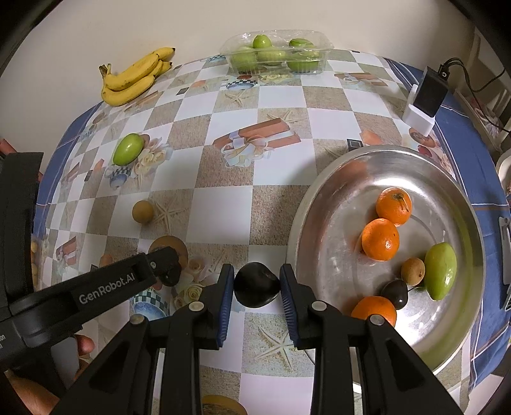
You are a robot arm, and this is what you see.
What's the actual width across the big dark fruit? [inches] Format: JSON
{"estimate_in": 1.2}

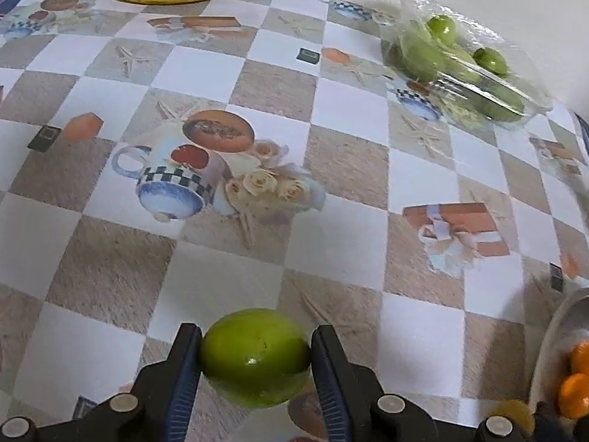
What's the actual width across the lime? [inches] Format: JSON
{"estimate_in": 1.3}

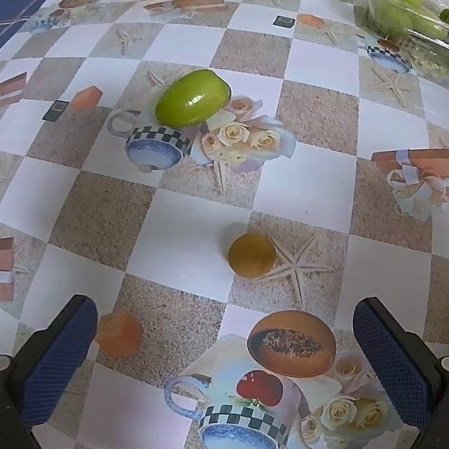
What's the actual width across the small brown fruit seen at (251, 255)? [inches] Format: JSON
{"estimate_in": 1.1}

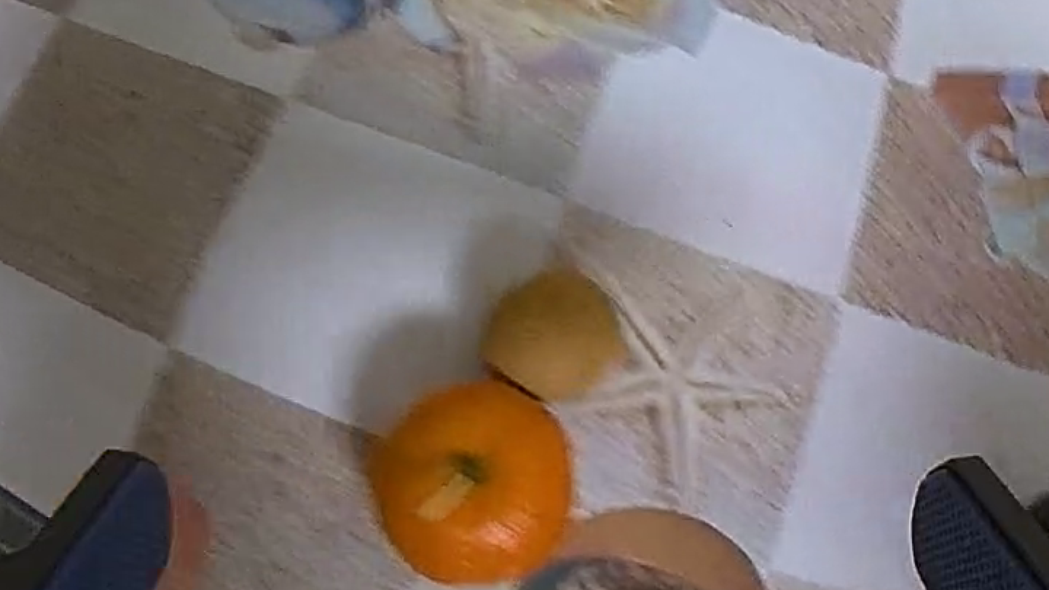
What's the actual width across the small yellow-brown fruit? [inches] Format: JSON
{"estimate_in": 1.0}

